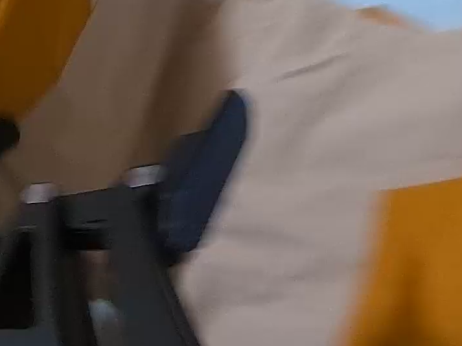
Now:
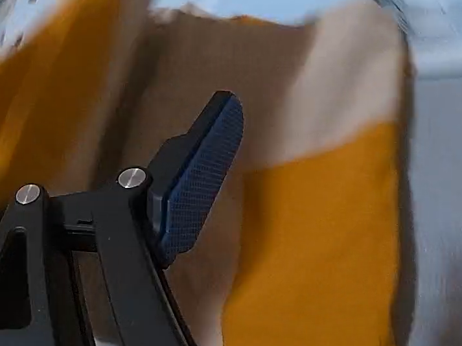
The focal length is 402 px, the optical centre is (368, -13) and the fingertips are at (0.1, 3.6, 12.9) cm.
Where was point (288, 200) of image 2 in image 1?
[429, 222]
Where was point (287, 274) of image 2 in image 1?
[423, 302]
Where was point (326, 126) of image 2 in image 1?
out of view
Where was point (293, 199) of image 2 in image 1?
[436, 222]
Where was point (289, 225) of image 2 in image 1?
[430, 250]
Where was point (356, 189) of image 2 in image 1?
out of view
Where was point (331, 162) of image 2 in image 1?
out of view
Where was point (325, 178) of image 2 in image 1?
out of view
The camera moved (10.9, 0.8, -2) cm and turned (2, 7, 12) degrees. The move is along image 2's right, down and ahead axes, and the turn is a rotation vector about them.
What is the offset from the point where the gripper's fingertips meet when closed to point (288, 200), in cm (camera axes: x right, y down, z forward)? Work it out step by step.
Match in image 1: (429, 222)
Lens distortion: too large to triangulate
Depth ≈ 26.7 cm
Right of the camera ≈ -6.1 cm
Down from the camera ≈ 16.0 cm
Offset = (right, down, depth) - fingertips = (-6.1, 16.0, 26.7) - (0.1, 3.6, 12.9) = (-6.2, 12.4, 13.8) cm
Would the fingertips close on that exact spot? no
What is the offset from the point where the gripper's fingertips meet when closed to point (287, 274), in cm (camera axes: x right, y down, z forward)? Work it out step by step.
Match in image 1: (423, 302)
Lens distortion: too large to triangulate
Depth ≈ 22.1 cm
Right of the camera ≈ -5.6 cm
Down from the camera ≈ 19.9 cm
Offset = (right, down, depth) - fingertips = (-5.6, 19.9, 22.1) - (0.1, 3.6, 12.9) = (-5.7, 16.3, 9.2) cm
Would the fingertips close on that exact spot? no
